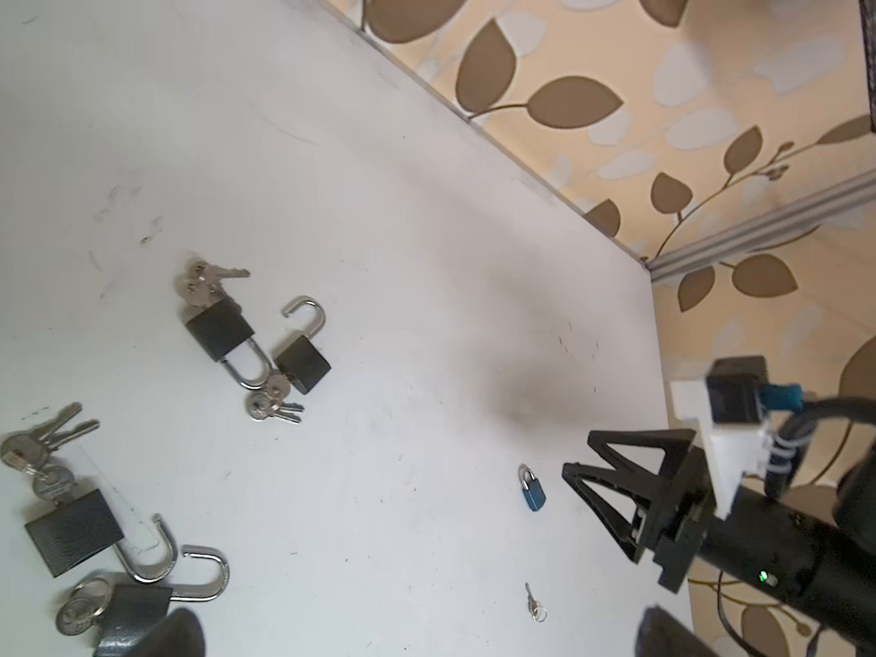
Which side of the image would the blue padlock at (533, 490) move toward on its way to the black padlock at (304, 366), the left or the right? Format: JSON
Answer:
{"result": "left"}
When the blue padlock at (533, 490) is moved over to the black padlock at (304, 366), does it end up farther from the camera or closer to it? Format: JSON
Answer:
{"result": "closer"}
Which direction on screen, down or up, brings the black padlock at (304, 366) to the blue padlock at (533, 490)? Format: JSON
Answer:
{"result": "down"}
